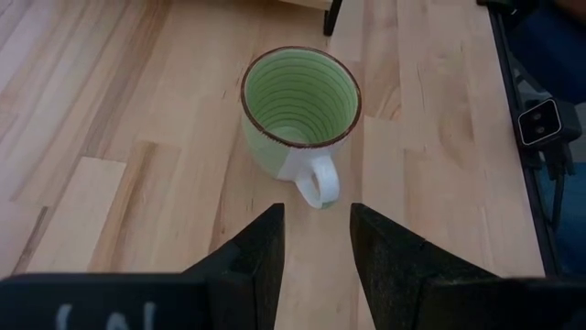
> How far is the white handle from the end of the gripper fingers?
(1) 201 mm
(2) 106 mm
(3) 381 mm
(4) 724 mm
2
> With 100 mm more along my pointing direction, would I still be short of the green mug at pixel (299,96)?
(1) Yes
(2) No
1
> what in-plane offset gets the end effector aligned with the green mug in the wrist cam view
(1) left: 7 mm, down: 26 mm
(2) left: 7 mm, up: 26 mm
2
